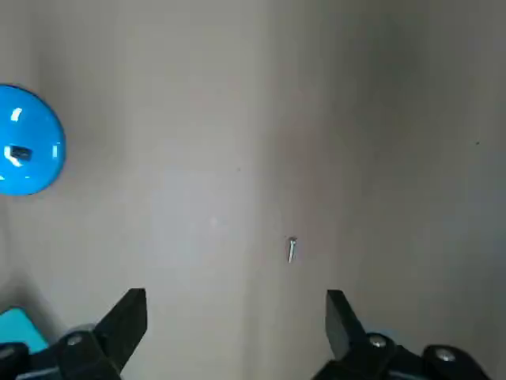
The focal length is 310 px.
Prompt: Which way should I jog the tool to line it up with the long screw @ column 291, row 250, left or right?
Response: right

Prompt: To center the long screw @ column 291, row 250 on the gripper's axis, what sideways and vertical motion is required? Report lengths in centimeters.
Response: right: 5.4 / down: 5.8

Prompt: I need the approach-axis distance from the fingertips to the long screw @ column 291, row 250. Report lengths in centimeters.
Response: 25.7

